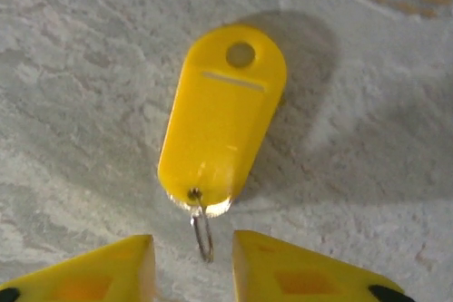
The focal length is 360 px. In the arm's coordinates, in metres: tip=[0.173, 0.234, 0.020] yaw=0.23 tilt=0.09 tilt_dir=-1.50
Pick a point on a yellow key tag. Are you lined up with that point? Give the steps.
Yellow key tag: pixel (222, 120)
Spot straight below the gripper: (194, 219)
Offset right in the image ≈ 0.007 m
Offset up in the image ≈ 0.036 m
Image right, in the arm's axes = (cos(yaw), sin(yaw)) = (cos(0.23), sin(0.23)) = (0.974, 0.228)
Image up, in the arm's axes = (-sin(yaw), cos(yaw)) = (-0.228, 0.974)
Move = offset right × image right + offset up × image up = 0.007 × (0.974, 0.228) + 0.036 × (-0.228, 0.974) = (-0.001, 0.037) m
Target = tip + move = (0.173, 0.234) + (-0.001, 0.037) = (0.172, 0.271) m
Length of the move = √((-0.001)² + 0.037²) = 0.037 m
Lined up (within 0.02 m)? 0.037 ≥ 0.02, so no
